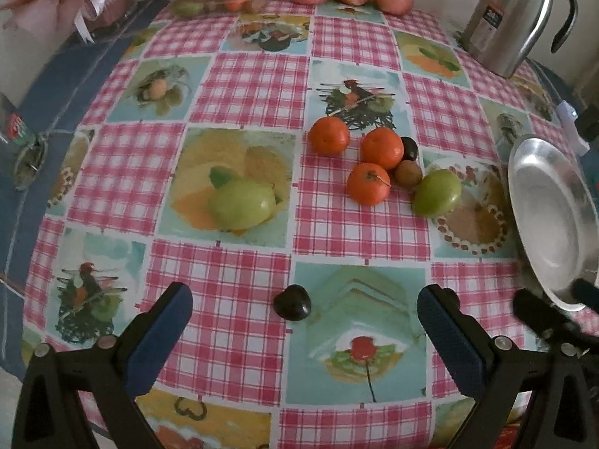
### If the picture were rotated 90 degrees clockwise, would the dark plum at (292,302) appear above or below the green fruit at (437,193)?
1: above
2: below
1

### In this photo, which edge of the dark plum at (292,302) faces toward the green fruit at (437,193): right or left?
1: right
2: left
1

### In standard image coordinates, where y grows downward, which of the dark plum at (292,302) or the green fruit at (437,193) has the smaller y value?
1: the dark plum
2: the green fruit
2

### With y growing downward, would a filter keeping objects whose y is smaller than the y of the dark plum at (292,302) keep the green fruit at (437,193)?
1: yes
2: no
1

